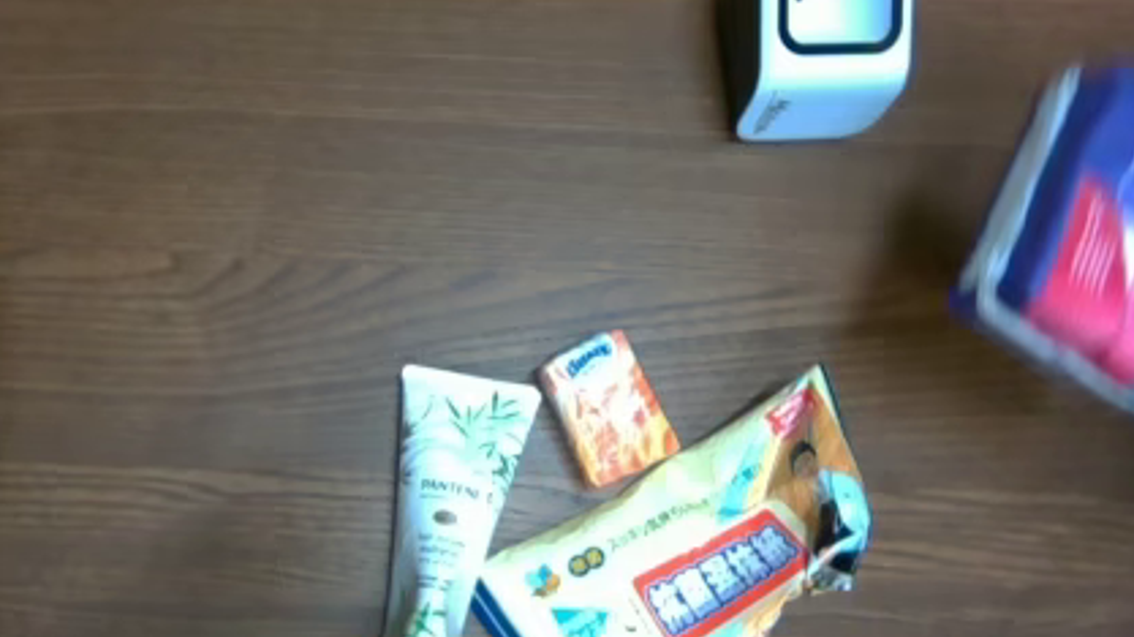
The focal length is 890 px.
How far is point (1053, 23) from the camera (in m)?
0.581
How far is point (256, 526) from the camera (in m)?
0.482
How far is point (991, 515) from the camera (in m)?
0.519
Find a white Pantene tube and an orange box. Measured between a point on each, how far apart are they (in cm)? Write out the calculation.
White Pantene tube: at (463, 412), depth ~ 48.1 cm
Orange box: at (596, 385), depth ~ 48.3 cm
Offset in the image plane ~ 7.4 cm
Depth offset = 48.3 - 48.1 = 0.2 cm
Distance = sqrt(offset in the image plane**2 + depth offset**2) = sqrt(7.4**2 + 0.2**2) = 7.4 cm
